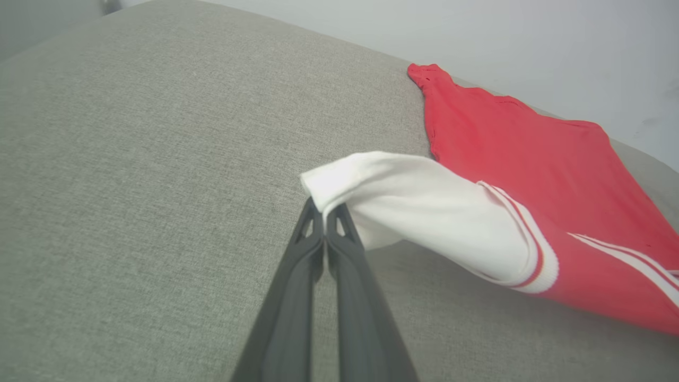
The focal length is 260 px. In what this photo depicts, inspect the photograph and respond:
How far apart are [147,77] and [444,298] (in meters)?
0.325

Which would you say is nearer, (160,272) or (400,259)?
(160,272)

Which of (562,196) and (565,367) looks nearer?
(565,367)

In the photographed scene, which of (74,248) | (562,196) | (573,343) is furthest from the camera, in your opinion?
(562,196)

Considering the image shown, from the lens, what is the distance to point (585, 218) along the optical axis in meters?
0.263

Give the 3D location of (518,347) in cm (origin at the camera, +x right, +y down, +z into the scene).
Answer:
(12.8, 11.6, 17.7)

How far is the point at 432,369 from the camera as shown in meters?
0.160

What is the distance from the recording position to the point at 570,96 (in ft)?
2.040

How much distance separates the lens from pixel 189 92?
0.801 ft

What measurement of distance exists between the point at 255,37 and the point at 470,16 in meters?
0.465

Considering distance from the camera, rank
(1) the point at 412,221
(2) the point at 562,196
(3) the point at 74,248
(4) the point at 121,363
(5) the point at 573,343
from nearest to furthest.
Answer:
(1) the point at 412,221 < (4) the point at 121,363 < (3) the point at 74,248 < (5) the point at 573,343 < (2) the point at 562,196

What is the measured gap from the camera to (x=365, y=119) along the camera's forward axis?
0.276 meters

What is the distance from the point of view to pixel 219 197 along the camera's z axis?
18.8 centimetres

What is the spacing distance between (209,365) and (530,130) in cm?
44.2

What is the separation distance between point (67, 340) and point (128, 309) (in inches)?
1.25

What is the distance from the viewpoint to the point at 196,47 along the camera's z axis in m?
0.301

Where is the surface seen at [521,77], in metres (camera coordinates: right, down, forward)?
(0.445, -0.257, 0.610)

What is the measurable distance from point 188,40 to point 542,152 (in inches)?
18.31

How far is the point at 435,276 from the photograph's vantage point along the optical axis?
191mm

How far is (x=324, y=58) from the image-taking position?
1.160 ft

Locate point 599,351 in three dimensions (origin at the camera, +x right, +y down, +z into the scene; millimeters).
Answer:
(205, 132, 187)

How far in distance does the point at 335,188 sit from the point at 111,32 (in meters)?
0.381

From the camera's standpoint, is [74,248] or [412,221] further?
[74,248]
